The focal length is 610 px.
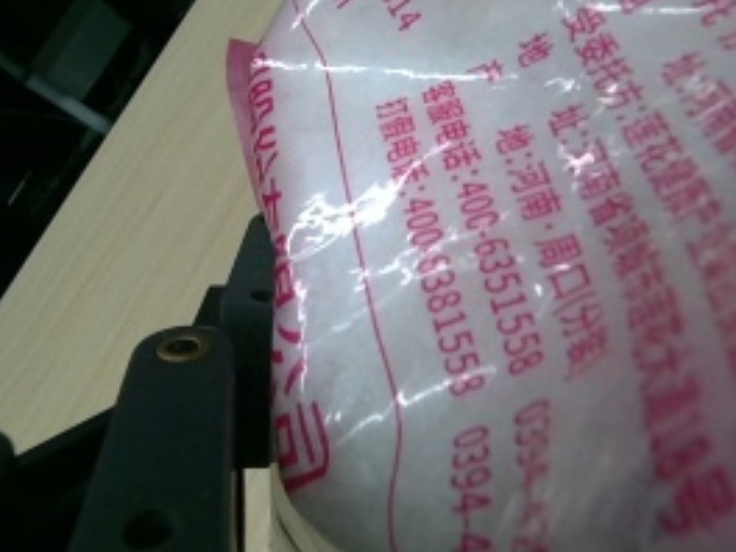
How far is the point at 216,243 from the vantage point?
30.1 centimetres

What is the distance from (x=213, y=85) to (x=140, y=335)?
0.535 feet

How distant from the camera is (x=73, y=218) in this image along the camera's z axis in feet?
1.334

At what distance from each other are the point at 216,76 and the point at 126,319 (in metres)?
0.159

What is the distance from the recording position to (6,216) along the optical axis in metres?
1.376

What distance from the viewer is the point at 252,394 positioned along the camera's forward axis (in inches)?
3.29

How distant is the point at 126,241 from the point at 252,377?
0.976 ft

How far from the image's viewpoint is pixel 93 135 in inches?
70.96

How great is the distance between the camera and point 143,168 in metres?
0.377

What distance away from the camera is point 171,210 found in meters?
0.338

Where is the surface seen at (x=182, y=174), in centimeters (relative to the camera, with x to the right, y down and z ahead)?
(-10.8, -5.9, 34.7)

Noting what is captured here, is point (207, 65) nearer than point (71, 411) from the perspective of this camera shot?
No

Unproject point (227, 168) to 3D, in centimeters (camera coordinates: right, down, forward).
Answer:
(-7.6, -5.8, 32.2)

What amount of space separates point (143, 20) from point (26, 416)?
930 millimetres

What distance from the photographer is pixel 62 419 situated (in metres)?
0.317

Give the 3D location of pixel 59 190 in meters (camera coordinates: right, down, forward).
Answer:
(-0.976, -0.269, 1.875)

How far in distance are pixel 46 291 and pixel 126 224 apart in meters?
0.080

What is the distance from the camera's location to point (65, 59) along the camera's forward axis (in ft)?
4.731

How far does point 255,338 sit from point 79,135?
1.944 meters
